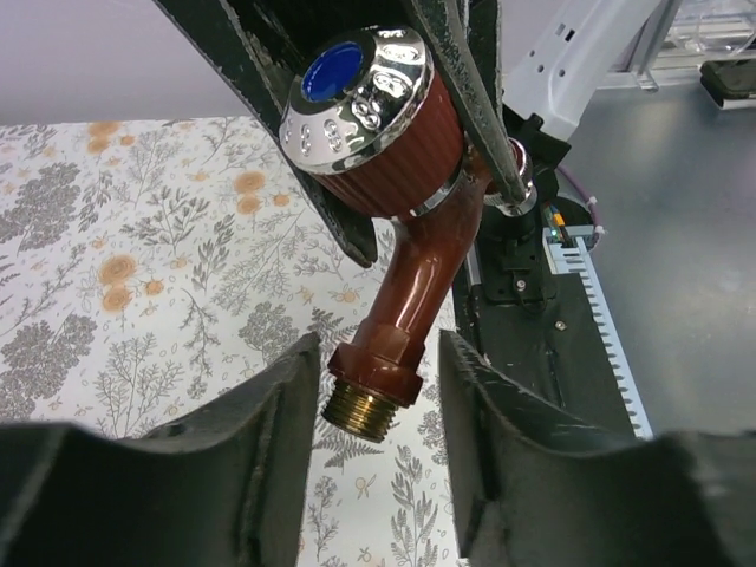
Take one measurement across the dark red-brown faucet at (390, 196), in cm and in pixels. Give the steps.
Real size ≈ 9.3 cm
Opposite edges: (365, 29), (420, 386)
Size in the image = √((420 − 365)² + (386 − 29)²) = 361 px
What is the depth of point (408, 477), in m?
0.37
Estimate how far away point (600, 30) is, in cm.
34.2
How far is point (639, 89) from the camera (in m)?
0.66
